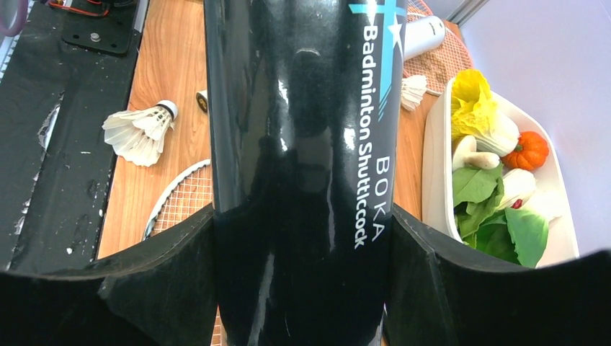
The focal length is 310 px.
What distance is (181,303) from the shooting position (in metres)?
0.095

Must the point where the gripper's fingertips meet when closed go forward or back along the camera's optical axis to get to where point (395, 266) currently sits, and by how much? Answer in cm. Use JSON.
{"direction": "back", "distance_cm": 3.7}

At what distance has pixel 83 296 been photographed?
0.173 feet

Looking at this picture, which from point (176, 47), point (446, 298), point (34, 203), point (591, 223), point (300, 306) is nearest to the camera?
point (446, 298)

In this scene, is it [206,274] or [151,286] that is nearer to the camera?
[151,286]

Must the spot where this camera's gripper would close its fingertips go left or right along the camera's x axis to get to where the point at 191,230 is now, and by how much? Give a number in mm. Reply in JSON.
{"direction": "left", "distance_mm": 32}

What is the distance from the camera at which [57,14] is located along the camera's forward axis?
381 millimetres

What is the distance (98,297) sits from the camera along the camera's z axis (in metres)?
0.057

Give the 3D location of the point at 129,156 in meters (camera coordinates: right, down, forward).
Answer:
(-0.198, -0.017, 0.352)

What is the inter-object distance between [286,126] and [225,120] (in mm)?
19

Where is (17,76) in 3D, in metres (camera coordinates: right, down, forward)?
(-0.312, -0.104, 0.336)

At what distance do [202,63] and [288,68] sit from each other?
1.359 ft

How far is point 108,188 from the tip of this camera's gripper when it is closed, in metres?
0.279

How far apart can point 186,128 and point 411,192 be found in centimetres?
35.9

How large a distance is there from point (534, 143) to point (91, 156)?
721mm

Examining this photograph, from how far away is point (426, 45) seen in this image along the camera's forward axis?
0.588 meters

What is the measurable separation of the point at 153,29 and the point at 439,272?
49.1cm

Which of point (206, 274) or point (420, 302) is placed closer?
point (420, 302)

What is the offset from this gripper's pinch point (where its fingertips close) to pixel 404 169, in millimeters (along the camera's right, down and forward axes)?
(180, -21, 377)

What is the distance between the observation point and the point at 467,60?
0.723m

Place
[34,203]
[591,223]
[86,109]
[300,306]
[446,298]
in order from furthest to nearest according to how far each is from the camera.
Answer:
[591,223]
[86,109]
[34,203]
[300,306]
[446,298]

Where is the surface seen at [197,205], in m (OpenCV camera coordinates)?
(-0.124, 0.040, 0.365)

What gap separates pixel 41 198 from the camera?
0.305 meters

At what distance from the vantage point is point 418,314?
0.300ft

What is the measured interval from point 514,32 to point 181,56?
0.724 meters

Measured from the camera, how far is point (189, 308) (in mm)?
101
